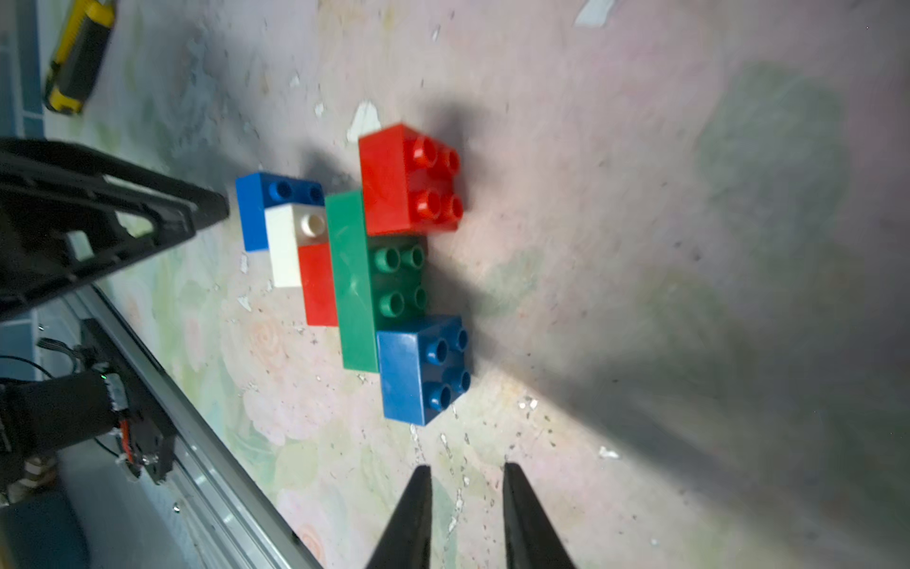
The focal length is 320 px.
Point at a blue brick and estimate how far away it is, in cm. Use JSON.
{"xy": [424, 378], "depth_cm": 11.3}
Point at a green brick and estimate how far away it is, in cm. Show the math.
Location: (380, 297)
Opposite edges: (334, 285), (421, 275)
Size in the image = √((421 − 334)² + (285 − 275)²) = 88 px
Actual size ≈ 3.5 cm
Distance from the camera = focal length × actual size ÷ size in the image = 320 × 3.5 ÷ 88 = 12.7 cm
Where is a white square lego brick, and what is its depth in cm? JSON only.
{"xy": [295, 222], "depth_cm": 13.5}
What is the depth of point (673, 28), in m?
0.093
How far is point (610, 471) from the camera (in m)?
0.116
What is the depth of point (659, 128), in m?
0.098
